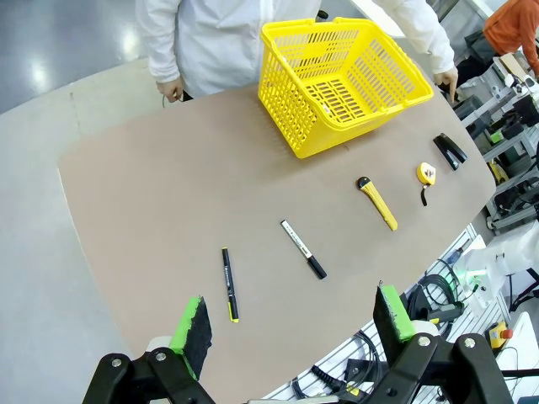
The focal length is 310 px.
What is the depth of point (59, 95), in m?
1.430
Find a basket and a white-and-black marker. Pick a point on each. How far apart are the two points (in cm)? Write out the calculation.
Basket: at (338, 77), depth ≈ 77.7 cm
White-and-black marker: at (312, 260), depth ≈ 57.6 cm
Difference in the image plane ≈ 47.0 cm
Depth difference = 77.7 - 57.6 = 20.1 cm
Total distance = √(difference in the image plane² + depth difference²) = √(47.0² + 20.1²) = 51.1 cm
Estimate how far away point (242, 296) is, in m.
0.525
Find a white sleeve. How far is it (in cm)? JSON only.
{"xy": [156, 14], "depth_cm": 52.4}
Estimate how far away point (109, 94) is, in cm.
152.7
